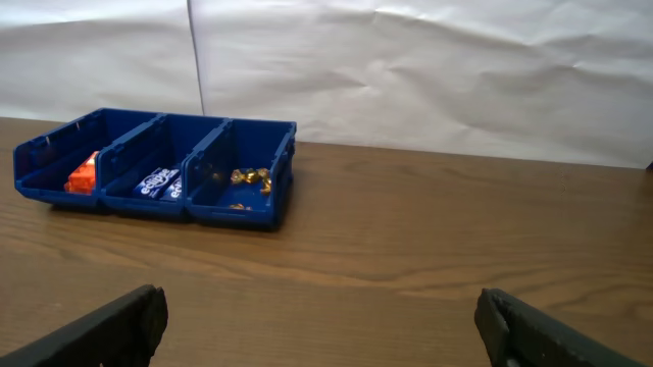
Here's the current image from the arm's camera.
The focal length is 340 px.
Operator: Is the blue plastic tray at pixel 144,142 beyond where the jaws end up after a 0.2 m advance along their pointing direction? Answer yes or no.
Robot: yes
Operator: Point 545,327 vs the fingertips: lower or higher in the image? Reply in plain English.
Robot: In the image, point 545,327 appears lower than the fingertips.
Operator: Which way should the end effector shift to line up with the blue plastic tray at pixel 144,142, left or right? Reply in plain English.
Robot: Pretty sure it's left.
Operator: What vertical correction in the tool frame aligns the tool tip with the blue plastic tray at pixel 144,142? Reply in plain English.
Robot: Move the gripper 0.081 m down.
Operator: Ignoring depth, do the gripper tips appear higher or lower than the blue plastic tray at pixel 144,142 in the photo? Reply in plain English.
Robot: The gripper tips are lower in the photo.
